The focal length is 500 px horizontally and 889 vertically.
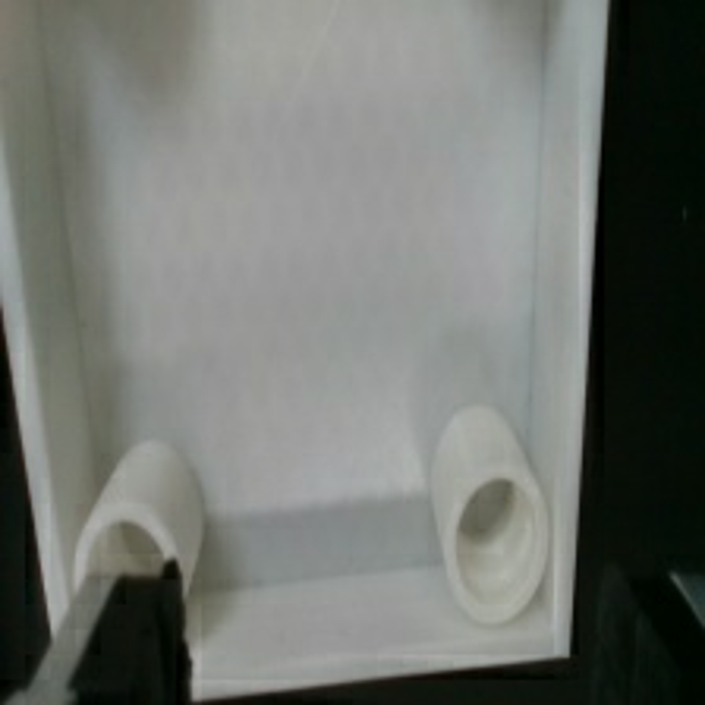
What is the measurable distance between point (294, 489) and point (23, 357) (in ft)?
0.281

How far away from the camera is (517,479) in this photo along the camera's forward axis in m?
0.155

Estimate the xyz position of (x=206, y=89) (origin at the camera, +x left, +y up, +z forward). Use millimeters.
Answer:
(47, 45, 154)

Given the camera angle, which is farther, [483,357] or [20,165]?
[483,357]

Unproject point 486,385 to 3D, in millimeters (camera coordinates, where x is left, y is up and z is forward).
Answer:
(-46, -8, 176)

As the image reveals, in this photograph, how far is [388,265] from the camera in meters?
0.167

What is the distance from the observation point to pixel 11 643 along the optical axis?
0.610 feet

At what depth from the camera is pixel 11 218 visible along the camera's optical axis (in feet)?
0.437

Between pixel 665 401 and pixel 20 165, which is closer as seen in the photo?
pixel 20 165

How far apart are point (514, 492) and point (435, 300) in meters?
0.045

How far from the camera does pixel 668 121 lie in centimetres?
16.6

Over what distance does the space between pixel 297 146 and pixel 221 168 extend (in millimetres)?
24

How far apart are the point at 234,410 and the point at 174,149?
0.052 metres

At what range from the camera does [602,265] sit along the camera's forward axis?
0.567ft

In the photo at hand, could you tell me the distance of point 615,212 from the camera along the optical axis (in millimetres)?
170

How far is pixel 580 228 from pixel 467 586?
72 mm

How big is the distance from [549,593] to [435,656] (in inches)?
1.53

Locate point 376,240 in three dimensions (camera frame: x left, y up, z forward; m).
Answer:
(-0.006, 0.020, 0.165)

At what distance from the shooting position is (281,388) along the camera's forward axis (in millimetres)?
172

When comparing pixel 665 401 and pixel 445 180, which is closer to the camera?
pixel 445 180

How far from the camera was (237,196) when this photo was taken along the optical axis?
0.525 ft
